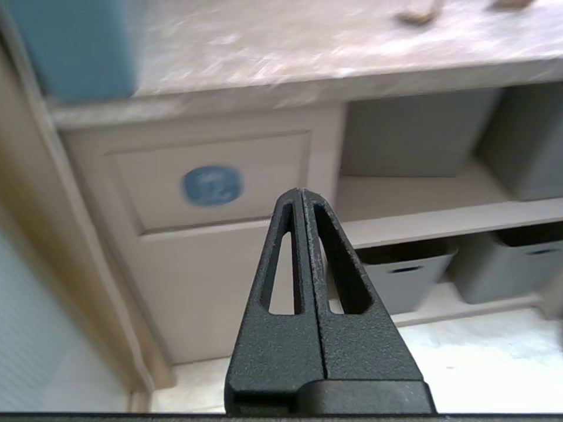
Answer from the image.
Range to the spot at pixel (x=260, y=205)?
Options: 113.5 cm | 70.5 cm
70.5 cm
Depth of the spot at pixel (x=59, y=61) from the viewer?
Options: 40.0 cm | 64.3 cm
40.0 cm
what depth is the spot at pixel (x=54, y=47) at
Options: 38.8 cm | 158.1 cm | 99.0 cm | 61.9 cm
38.8 cm
